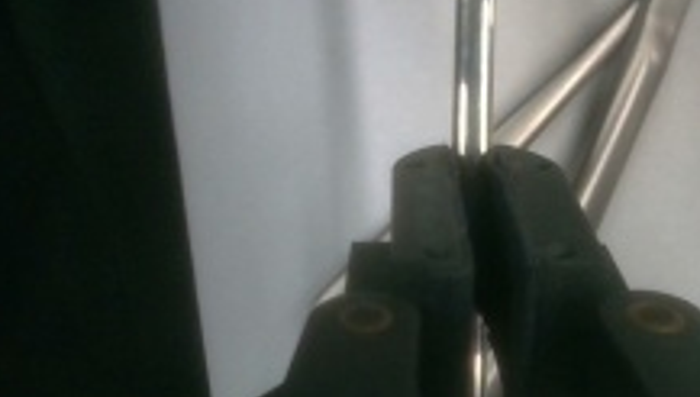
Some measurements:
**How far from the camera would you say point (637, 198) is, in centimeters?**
Around 16.9cm.

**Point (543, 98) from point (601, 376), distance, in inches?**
Around 4.2in.

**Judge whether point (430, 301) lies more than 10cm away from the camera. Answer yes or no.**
No.

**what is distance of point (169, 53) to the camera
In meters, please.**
Around 0.167m.

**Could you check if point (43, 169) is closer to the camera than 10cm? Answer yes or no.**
No.

